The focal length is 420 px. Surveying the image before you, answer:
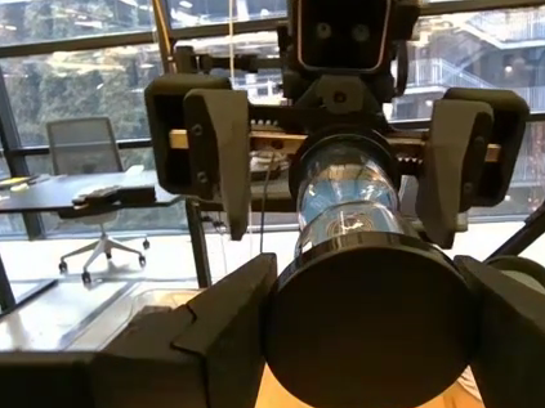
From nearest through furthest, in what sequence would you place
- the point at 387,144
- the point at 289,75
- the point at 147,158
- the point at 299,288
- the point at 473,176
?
the point at 299,288 → the point at 387,144 → the point at 473,176 → the point at 289,75 → the point at 147,158

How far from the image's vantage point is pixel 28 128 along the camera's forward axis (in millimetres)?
3918

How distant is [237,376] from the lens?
77 mm

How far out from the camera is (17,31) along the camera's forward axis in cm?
367.7

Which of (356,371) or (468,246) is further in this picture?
(468,246)

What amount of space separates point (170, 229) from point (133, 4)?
188.9cm

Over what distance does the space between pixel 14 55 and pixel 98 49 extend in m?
0.76

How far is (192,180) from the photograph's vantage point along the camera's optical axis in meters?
0.21

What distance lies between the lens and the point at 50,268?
3553mm

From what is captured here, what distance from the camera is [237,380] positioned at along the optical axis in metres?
0.08

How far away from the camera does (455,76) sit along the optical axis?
10.325 feet

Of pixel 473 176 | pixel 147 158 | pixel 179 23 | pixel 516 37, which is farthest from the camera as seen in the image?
pixel 147 158

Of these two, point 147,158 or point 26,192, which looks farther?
point 147,158

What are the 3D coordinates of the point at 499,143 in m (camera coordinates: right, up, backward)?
(0.118, 0.032, -0.204)

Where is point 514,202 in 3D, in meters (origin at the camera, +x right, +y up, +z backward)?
(2.037, 0.010, -3.277)

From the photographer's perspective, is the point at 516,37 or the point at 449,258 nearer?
the point at 449,258

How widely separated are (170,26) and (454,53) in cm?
224.9

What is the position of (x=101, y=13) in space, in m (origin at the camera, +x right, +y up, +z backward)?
(-1.352, 1.524, -3.478)

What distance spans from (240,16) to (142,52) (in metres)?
0.86

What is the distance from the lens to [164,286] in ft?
10.04

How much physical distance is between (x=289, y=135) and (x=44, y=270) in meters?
3.79

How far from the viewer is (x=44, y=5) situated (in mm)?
3559

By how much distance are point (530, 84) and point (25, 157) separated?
14.349ft
